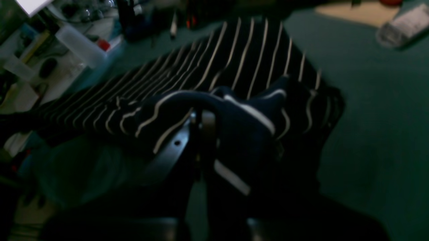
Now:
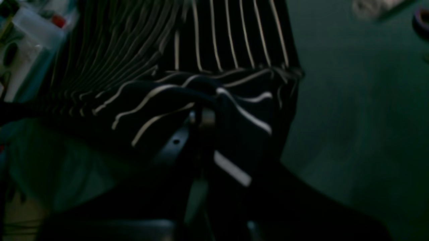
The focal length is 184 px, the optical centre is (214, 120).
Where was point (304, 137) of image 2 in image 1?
[333, 152]
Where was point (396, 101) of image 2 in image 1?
[425, 121]
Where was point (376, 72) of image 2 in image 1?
[402, 94]
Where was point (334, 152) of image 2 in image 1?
[365, 168]
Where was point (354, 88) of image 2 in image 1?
[381, 108]
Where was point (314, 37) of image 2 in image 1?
[338, 62]
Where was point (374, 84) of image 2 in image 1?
[401, 105]
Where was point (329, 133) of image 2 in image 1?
[358, 149]
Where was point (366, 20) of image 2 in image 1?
[388, 49]
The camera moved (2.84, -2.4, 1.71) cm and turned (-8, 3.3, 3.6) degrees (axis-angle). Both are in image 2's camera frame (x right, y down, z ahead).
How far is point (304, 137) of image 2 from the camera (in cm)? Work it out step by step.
Match in image 1: (333, 152)
Lens distortion: small
Without the rotation = (333, 152) rotated by (8, -3.3, -3.6) degrees = (318, 119)
Disparity in y = 119 − 137 = -18 px
Pixels from centre = 119 − 120 = -1 px
Depth = (focal length × move down − pixels from centre × move ahead) ÷ disparity = (184 × (-2.4) − (-1) × 1.71) ÷ (-18) = (-441.6 − (-1.71)) ÷ (-18) = -439.89 ÷ (-18) = 24.4 cm
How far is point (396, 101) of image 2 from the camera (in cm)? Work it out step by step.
Match in image 1: (425, 121)
Lens distortion: too large to triangulate
Depth ≈ 22.1 cm
